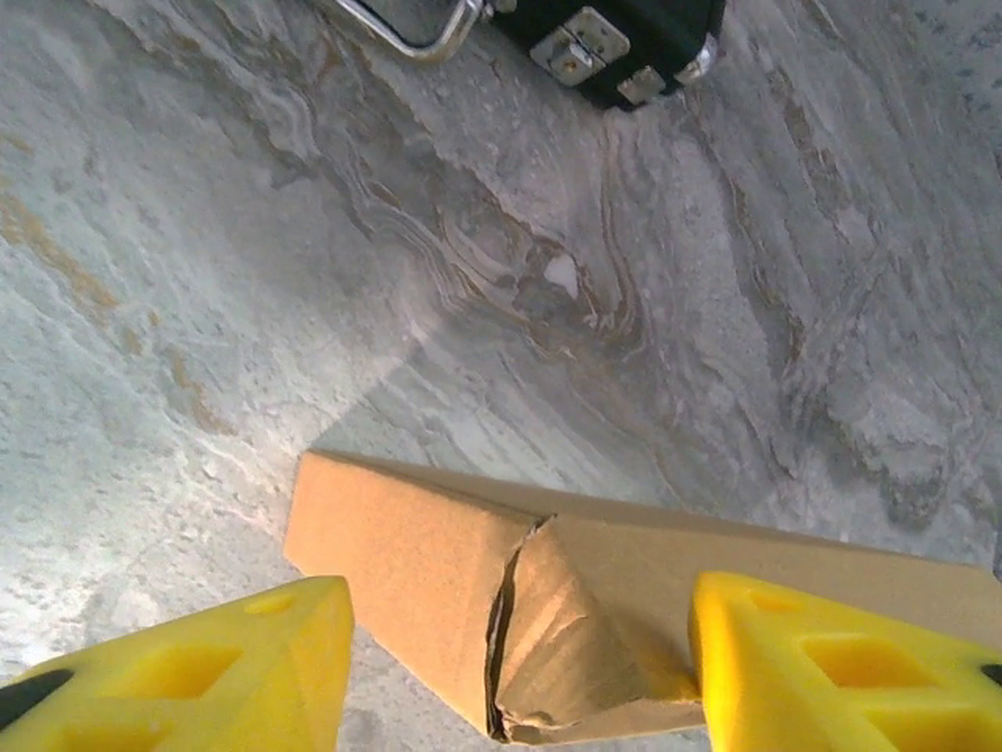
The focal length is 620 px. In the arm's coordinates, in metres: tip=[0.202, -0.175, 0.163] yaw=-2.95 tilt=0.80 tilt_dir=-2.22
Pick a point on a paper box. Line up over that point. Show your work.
Paper box: pixel (425, 549)
Where the gripper would land: (256, 496)
Offset right in the image ≈ 0.013 m
Offset up in the image ≈ -0.002 m
Image right, in the arm's axes = (cos(yaw), sin(yaw)) = (cos(-2.95), sin(-2.95)) = (-0.982, -0.190)
Image up, in the arm's axes = (-sin(yaw), cos(yaw)) = (0.190, -0.982)
Move = offset right × image right + offset up × image up = 0.013 × (-0.982, -0.190) + (-0.002) × (0.190, -0.982) = (-0.013, -0.001) m
New position = tip + move = (0.202, -0.175) + (-0.013, -0.001) = (0.189, -0.176) m
Distance to move = √((-0.013)² + (-0.001)²) = 0.013 m
Lined up already (within 0.02 m)? 0.013 < 0.02, so yes
